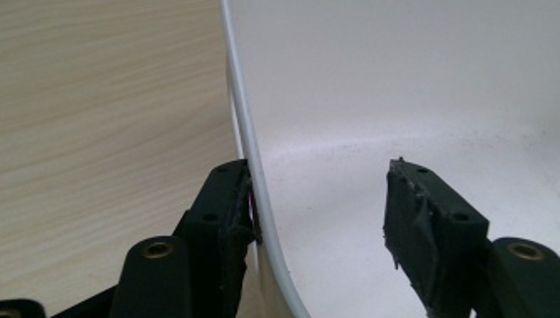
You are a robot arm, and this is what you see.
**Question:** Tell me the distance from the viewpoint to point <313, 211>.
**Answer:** 227 mm

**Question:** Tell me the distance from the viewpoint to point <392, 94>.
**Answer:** 255 mm

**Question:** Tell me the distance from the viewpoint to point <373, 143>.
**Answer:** 262 mm

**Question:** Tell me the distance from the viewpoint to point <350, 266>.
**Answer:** 206 mm

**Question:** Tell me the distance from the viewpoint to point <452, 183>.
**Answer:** 246 mm

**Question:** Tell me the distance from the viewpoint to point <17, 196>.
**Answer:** 228 mm

